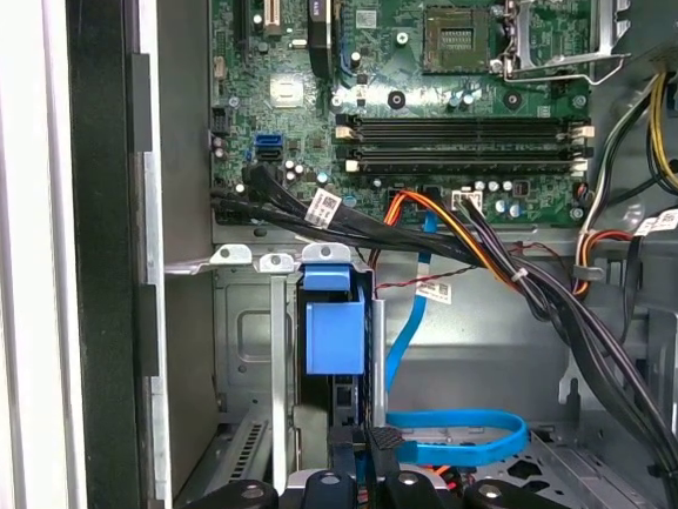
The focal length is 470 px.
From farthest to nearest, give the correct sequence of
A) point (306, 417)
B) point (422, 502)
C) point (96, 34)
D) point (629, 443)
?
point (629, 443), point (306, 417), point (96, 34), point (422, 502)

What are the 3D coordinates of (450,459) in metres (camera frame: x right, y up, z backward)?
(0.038, -0.070, -0.157)

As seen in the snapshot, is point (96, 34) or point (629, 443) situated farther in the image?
point (629, 443)

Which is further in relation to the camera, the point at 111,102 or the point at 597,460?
the point at 597,460

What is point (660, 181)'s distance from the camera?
0.28m

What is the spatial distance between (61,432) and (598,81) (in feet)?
1.42

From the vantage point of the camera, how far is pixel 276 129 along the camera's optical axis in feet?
1.00

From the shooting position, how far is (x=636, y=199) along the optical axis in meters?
0.32

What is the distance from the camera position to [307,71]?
0.30 meters

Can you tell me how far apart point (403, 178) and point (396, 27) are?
0.320 ft

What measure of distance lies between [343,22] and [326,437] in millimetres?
248

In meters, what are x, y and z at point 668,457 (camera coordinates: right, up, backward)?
(0.141, -0.087, -0.197)

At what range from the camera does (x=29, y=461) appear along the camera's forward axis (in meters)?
0.33

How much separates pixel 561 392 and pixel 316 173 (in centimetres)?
19.9

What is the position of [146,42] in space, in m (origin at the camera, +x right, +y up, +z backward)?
(-0.064, 0.070, -0.155)

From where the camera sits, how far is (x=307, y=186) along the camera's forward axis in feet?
1.00

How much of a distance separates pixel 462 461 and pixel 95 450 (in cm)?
12.4

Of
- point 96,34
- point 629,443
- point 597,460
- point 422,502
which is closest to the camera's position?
point 422,502

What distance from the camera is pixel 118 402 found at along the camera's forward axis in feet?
0.50

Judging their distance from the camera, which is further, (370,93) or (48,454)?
(48,454)

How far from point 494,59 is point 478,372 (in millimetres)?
212

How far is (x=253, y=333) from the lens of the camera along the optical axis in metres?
0.32

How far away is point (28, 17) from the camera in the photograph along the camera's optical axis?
323 millimetres
